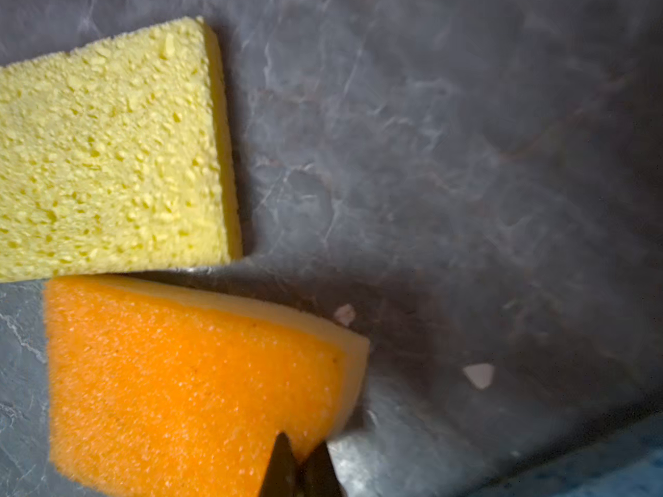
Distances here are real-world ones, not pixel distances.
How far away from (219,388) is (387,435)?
68mm

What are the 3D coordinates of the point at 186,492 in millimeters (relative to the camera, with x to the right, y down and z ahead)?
(-43, 68, 99)

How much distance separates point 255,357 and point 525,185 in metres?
0.097

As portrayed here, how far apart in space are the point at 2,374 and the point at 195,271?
10.7 centimetres

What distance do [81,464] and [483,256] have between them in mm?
154

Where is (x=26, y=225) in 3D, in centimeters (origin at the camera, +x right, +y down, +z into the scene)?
(-11.4, -0.8, 11.9)

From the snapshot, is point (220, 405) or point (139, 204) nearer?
point (220, 405)

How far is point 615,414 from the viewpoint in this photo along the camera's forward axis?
0.401ft

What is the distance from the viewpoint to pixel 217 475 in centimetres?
9.4

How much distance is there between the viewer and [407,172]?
122 millimetres

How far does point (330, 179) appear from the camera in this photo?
0.407 feet

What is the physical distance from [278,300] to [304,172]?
0.044 metres

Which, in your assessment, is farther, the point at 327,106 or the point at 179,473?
the point at 327,106

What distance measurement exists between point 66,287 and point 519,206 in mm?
156

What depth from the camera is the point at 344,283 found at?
12.6 centimetres

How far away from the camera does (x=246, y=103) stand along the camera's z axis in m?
0.124

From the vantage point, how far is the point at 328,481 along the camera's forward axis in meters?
0.075

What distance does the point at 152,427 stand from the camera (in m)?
0.102

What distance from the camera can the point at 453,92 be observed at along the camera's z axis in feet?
0.390

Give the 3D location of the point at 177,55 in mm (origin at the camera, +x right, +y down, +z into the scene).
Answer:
(-50, -59, 110)

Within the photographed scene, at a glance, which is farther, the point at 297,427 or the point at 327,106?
the point at 327,106
